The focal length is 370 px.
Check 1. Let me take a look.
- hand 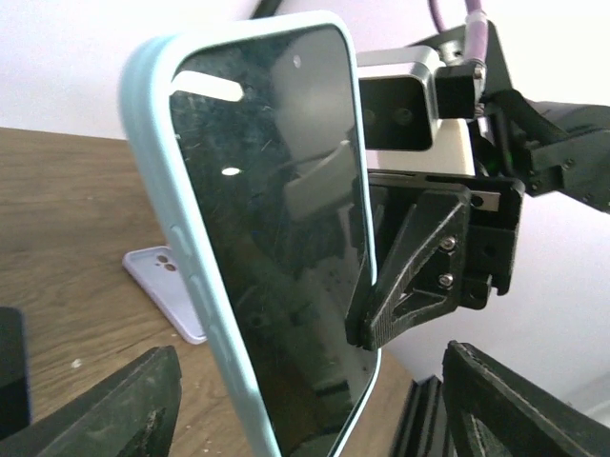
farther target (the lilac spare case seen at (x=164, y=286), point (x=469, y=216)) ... the lilac spare case seen at (x=164, y=286)
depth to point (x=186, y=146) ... 6.8cm
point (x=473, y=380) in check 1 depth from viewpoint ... 7.4cm
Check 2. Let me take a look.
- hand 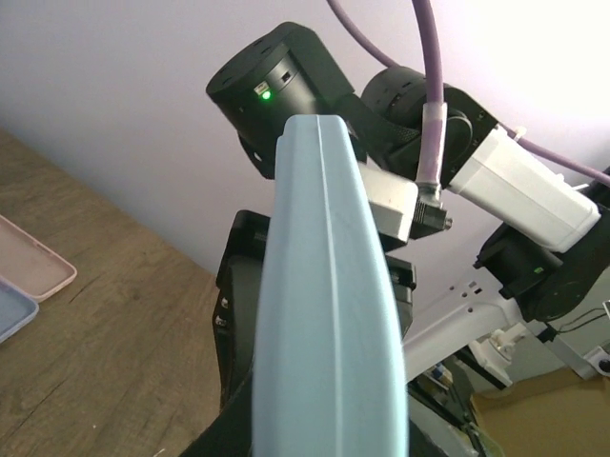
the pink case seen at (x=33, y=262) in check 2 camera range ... 44.7cm
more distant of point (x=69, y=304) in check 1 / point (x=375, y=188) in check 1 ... point (x=69, y=304) in check 1
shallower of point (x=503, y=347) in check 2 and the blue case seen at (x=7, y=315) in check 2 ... the blue case seen at (x=7, y=315) in check 2
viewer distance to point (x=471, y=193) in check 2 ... 28.3cm
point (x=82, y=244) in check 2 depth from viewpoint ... 52.7cm
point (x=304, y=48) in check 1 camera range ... 9.4cm
